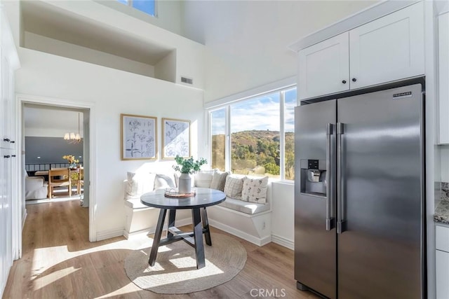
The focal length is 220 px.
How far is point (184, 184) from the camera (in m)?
2.887
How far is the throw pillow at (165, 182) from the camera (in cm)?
377.5
